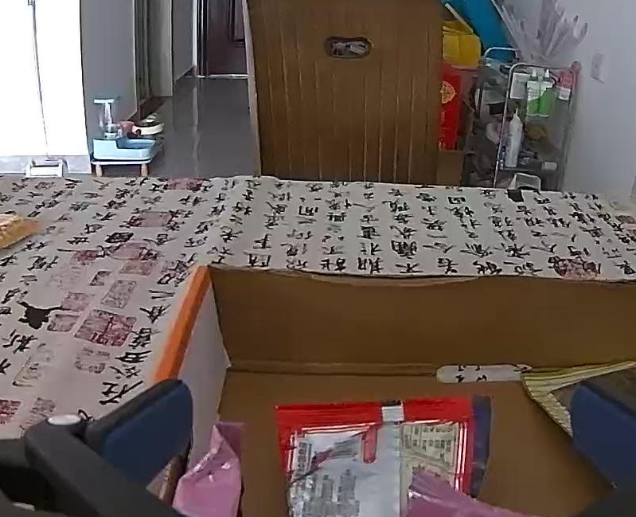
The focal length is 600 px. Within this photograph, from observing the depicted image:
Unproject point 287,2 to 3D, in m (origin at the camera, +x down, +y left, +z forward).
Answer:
(-0.460, 0.063, 1.009)

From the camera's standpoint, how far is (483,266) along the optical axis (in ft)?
1.502

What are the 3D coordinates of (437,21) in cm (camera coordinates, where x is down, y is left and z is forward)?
(-46.1, -22.5, 107.8)

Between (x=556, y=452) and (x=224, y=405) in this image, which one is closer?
(x=556, y=452)

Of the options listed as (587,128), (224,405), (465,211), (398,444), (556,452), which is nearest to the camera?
(398,444)

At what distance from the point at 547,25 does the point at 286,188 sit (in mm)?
1940

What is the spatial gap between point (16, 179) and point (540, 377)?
22.19 inches

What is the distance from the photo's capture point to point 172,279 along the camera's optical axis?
16.84 inches

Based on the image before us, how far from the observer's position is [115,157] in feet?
8.560

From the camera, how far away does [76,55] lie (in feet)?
7.843

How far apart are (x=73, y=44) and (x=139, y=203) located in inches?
87.50

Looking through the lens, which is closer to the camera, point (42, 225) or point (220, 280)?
point (220, 280)

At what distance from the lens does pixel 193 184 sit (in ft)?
1.932

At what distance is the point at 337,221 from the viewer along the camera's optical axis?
1.724 ft

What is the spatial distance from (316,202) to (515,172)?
160.9 cm

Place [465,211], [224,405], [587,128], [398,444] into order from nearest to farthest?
[398,444], [224,405], [465,211], [587,128]

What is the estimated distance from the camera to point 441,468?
0.234 m

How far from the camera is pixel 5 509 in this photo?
64mm

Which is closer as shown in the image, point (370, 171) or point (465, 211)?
point (465, 211)

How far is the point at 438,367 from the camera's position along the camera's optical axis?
336 millimetres

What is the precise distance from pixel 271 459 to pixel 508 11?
2779mm

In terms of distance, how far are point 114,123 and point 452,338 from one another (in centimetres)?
268.6

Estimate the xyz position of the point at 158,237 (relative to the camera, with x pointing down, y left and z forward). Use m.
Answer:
(-0.017, 0.133, 0.485)
